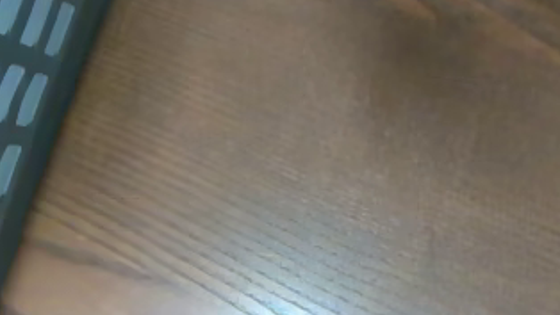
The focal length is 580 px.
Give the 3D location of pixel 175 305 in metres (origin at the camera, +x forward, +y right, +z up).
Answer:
(0.312, -0.056, -0.080)

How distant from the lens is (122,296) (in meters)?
0.318

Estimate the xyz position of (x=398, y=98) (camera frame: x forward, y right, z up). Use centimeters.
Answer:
(30.0, 6.2, 3.1)

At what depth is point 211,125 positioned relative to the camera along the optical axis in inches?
12.46

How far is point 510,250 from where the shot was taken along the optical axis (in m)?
0.285

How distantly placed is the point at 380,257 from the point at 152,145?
0.450 ft

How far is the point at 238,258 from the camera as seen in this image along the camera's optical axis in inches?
12.15

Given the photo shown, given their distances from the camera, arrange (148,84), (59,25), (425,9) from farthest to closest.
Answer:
(148,84)
(425,9)
(59,25)

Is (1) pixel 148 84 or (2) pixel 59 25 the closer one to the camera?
(2) pixel 59 25

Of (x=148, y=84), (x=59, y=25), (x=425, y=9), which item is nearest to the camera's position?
(x=59, y=25)

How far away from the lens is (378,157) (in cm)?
30.0

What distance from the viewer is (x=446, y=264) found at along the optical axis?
290 mm

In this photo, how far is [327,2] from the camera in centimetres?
31.1

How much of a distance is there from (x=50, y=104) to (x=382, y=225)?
18.0 centimetres

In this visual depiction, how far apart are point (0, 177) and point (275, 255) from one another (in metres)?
0.138

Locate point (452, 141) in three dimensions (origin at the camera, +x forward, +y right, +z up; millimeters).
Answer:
(294, 89, 8)

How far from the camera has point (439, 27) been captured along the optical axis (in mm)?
299

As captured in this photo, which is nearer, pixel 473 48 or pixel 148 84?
pixel 473 48

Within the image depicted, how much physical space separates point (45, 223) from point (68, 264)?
0.027 meters

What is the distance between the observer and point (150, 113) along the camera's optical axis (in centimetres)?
32.3

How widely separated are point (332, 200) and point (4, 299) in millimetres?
192

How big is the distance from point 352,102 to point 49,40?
0.150m
